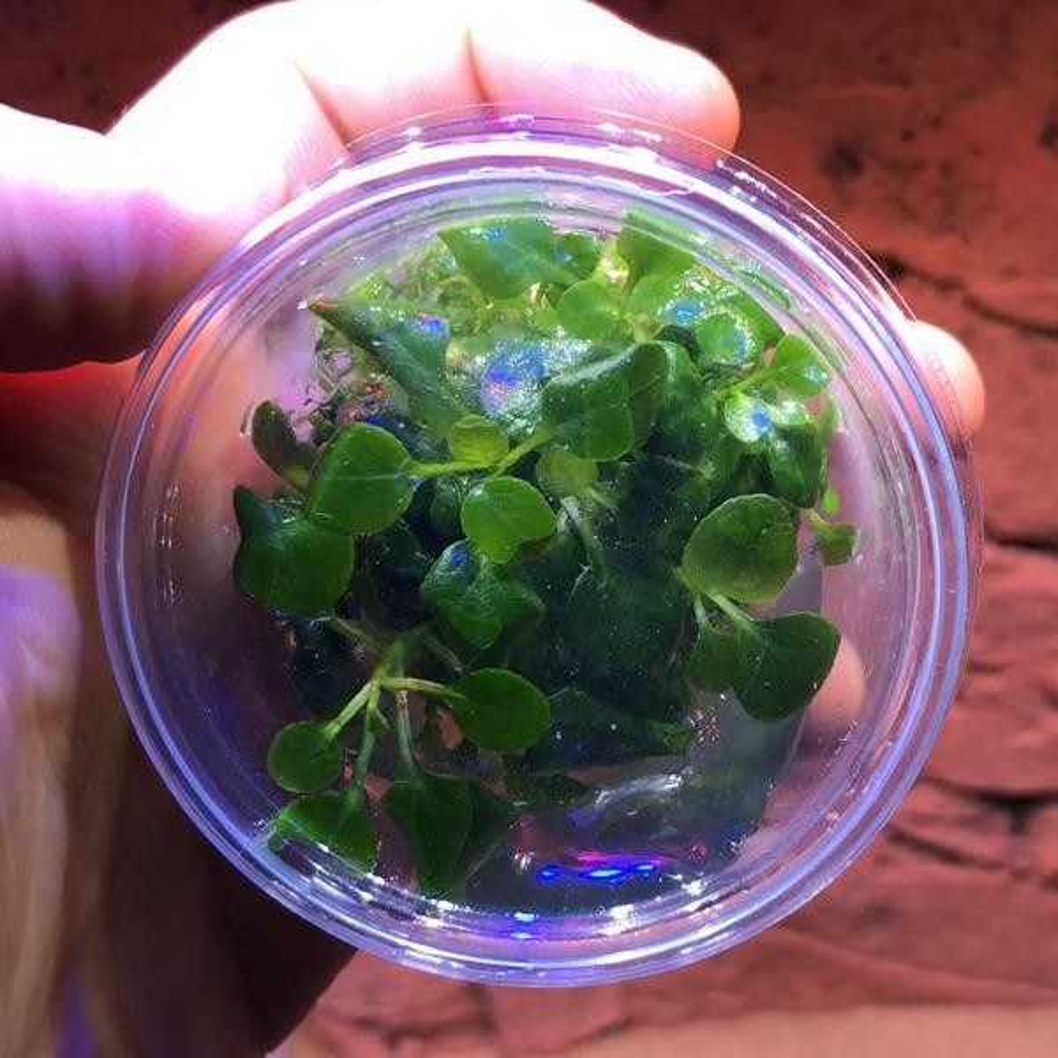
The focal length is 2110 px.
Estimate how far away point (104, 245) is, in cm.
20.5
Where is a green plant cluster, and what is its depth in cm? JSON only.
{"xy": [531, 533], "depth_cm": 18.2}
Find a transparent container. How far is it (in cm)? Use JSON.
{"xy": [640, 815], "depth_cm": 20.6}
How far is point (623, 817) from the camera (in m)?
0.20
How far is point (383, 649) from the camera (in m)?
0.19
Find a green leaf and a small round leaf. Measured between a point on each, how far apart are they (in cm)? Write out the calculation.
Green leaf: pixel (600, 736), depth ≈ 19.0 cm
Small round leaf: pixel (295, 568), depth ≈ 18.6 cm
Offset in the image plane ≈ 3.1 cm
Depth offset = 19.0 - 18.6 = 0.4 cm
Total distance = √(offset in the image plane² + depth offset²) = √(3.1² + 0.4²) = 3.1 cm
